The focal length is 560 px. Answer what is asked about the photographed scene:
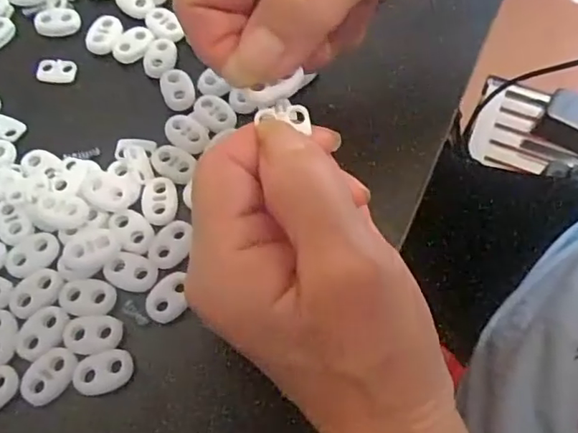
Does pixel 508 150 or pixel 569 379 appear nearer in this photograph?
pixel 569 379

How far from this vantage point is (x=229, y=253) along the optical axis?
0.160 meters

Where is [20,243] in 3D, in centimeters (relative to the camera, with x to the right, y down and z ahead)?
(-11.4, 1.1, 23.8)

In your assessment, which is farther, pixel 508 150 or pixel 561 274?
pixel 508 150

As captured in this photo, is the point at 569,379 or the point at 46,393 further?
the point at 569,379

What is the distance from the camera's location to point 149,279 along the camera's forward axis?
0.759ft

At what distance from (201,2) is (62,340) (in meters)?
0.139

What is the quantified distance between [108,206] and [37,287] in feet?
0.143

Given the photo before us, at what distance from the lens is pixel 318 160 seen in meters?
0.166

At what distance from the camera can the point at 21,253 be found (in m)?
0.236

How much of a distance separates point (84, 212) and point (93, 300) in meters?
0.038

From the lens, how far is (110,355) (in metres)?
0.217

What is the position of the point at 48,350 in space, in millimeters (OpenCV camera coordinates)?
(-94, 52, 218)

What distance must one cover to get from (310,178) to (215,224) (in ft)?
0.103

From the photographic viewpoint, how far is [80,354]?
0.218 metres

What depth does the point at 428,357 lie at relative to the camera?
0.159m

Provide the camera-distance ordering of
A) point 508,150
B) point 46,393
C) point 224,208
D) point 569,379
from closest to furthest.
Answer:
1. point 224,208
2. point 46,393
3. point 569,379
4. point 508,150

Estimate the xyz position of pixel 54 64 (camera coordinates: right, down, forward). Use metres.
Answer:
(-0.119, -0.077, 0.284)

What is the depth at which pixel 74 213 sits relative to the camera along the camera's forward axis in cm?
23.7

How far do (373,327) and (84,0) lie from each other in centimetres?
25.0

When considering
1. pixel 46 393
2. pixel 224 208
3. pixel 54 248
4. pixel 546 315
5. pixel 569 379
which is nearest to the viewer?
pixel 224 208

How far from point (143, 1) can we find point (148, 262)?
0.146 meters

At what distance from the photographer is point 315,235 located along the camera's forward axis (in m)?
0.153
